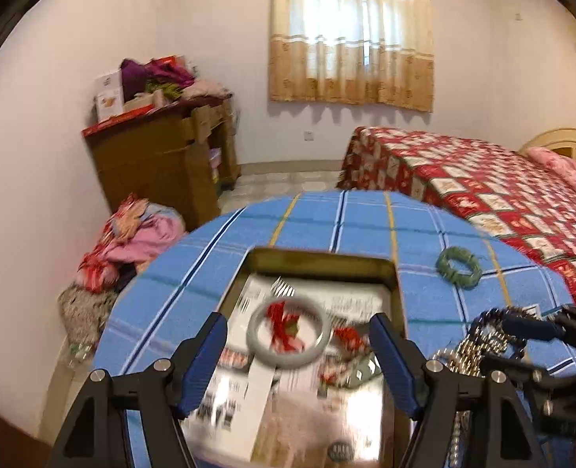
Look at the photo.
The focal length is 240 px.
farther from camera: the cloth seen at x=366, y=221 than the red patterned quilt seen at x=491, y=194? no
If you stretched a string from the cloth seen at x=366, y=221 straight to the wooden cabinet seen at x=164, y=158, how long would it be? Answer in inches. I'd say 38.7 inches.
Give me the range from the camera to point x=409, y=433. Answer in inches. Around 3.8 inches.
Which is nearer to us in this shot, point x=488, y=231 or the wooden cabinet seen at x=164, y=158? It's point x=488, y=231.
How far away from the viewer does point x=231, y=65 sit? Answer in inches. Point x=231, y=65 sits about 64.5 inches away.
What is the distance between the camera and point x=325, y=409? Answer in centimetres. 14.2 centimetres.
